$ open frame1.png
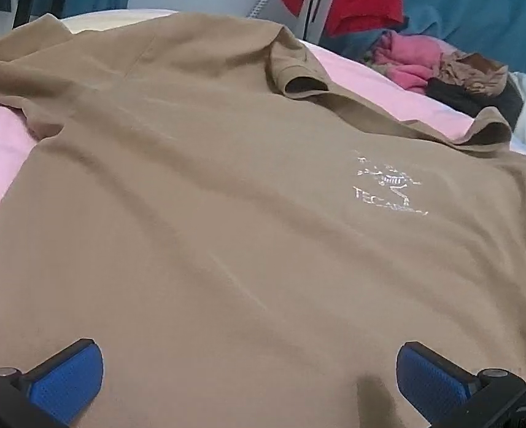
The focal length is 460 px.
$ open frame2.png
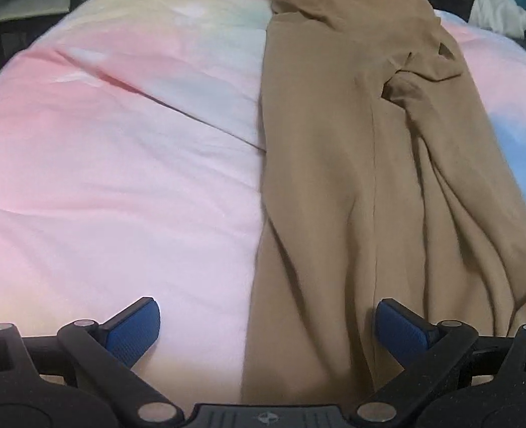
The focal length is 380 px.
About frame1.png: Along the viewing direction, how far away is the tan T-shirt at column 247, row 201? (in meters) 0.250
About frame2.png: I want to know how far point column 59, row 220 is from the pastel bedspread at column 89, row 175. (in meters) 0.038
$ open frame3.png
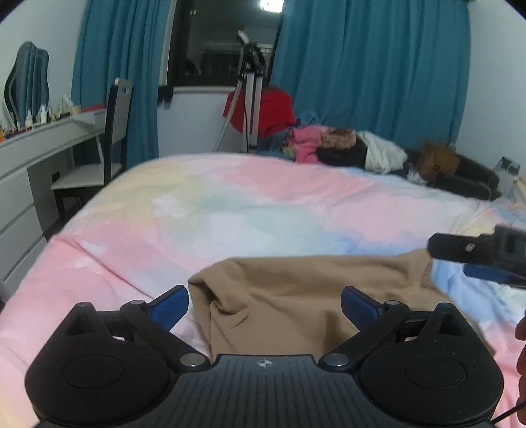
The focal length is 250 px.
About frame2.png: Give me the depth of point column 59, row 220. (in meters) 0.191
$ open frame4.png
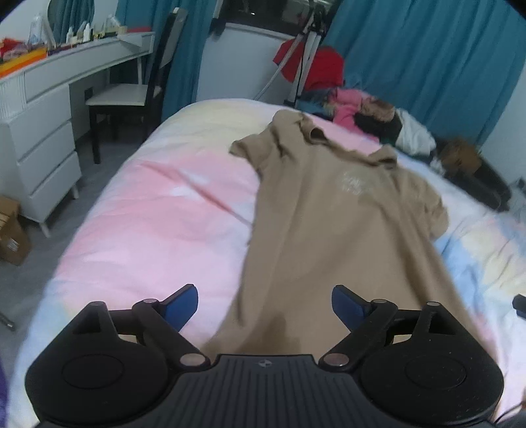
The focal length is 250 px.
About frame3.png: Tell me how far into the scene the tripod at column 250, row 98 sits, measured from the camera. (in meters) 0.946
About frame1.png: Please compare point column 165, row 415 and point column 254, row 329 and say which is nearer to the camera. point column 165, row 415
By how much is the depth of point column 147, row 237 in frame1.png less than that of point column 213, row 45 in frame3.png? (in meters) 1.138
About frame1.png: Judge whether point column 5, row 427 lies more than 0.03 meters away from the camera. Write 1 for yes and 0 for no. 1
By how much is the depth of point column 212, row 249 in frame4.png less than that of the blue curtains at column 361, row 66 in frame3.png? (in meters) 0.983
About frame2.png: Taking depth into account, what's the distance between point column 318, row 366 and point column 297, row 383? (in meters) 0.013
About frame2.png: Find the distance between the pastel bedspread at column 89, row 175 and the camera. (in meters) 0.216
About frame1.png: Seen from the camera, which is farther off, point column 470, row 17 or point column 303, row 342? point column 470, row 17
